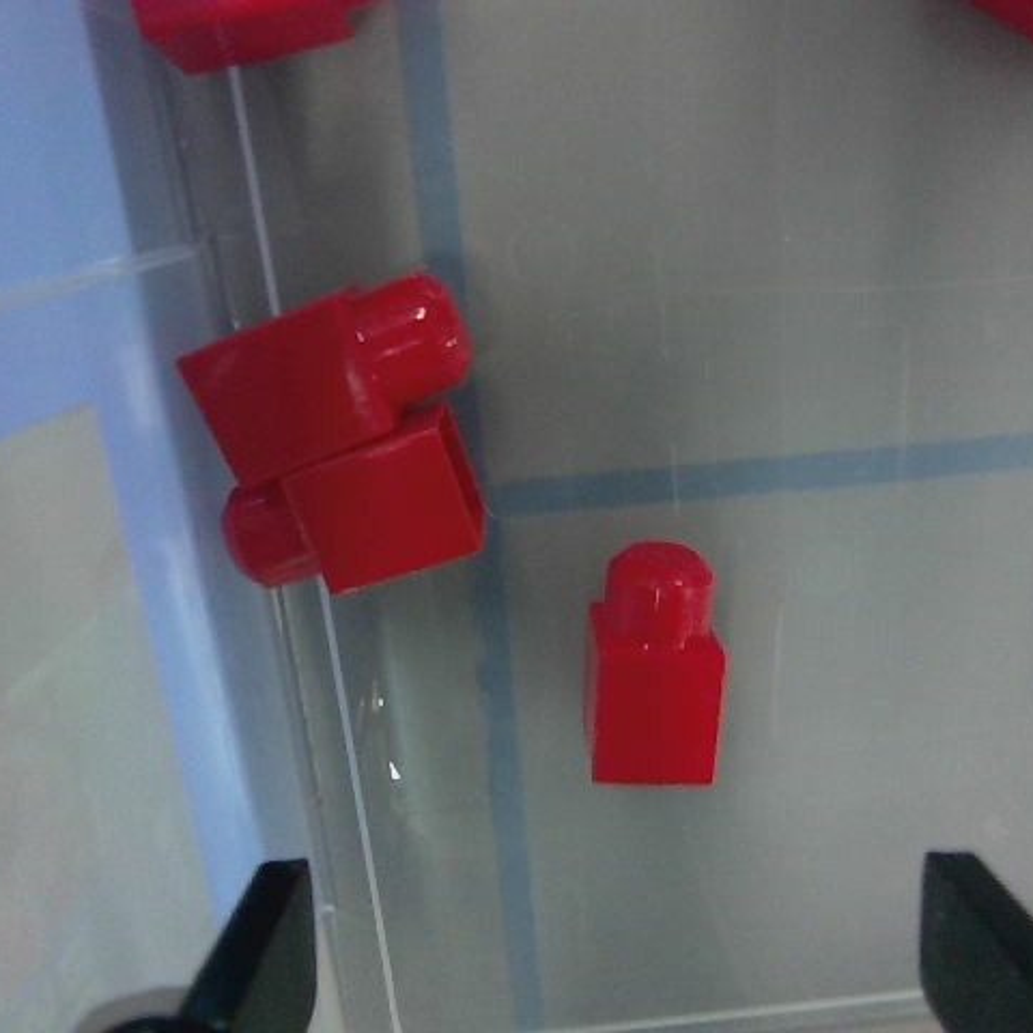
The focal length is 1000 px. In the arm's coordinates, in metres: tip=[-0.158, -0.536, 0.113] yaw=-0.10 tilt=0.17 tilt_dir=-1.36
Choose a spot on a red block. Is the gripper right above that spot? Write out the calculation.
Red block: at (653, 676)
Going straight down, the gripper lands at: (558, 615)
Error right in the image ~ 0.019 m
Error up in the image ~ -0.001 m
Image right, in the arm's axes = (cos(yaw), sin(yaw)) = (cos(-0.10), sin(-0.10)) = (0.995, -0.100)
Image up, in the arm's axes = (-sin(yaw), cos(yaw)) = (0.100, 0.995)
Move = error right * image right + error up * image up = 0.019 * (0.995, -0.100) + (-0.001) * (0.100, 0.995) = (0.019, -0.003) m
Goal = tip + move = (-0.158, -0.536) + (0.019, -0.003) = (-0.139, -0.539) m
Distance to move = sqrt(0.019**2 + (-0.003)**2) = 0.019 m
Lined up (within 0.02 m)? 0.019 < 0.02, so yes
